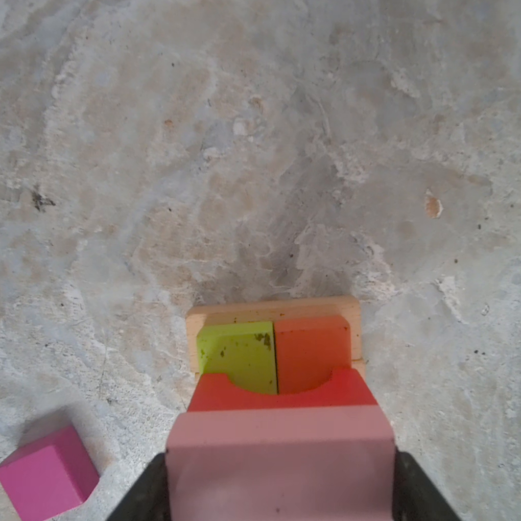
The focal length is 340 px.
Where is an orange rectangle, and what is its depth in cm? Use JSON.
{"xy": [312, 350], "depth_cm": 13.4}
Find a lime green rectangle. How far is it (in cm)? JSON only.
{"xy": [238, 355], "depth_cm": 13.4}
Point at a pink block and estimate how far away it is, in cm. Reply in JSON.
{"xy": [277, 499], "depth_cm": 8.9}
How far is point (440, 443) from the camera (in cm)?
17.5
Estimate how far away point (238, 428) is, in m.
0.09
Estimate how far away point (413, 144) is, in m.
0.15
